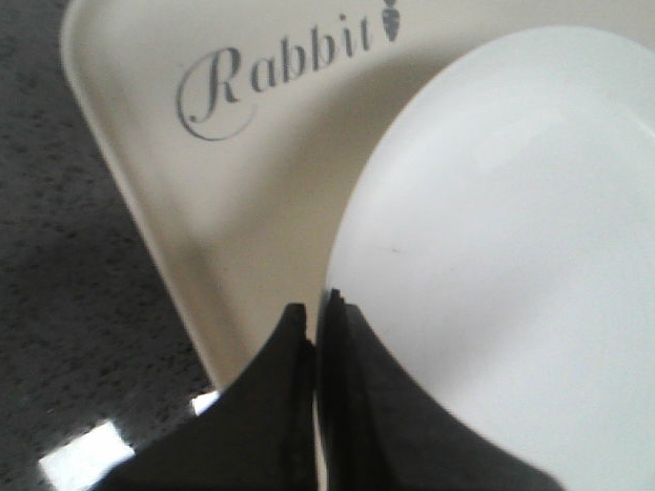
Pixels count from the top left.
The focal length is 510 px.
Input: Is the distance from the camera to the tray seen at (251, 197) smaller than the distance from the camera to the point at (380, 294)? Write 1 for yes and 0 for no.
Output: 0
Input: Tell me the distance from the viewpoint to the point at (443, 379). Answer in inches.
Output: 7.1 inches.
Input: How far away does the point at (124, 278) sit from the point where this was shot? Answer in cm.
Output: 18.0 centimeters.
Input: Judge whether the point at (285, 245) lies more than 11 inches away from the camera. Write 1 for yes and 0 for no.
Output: 0
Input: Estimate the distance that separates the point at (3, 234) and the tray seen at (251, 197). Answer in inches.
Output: 3.2 inches.
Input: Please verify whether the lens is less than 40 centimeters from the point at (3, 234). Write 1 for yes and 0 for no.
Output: 1
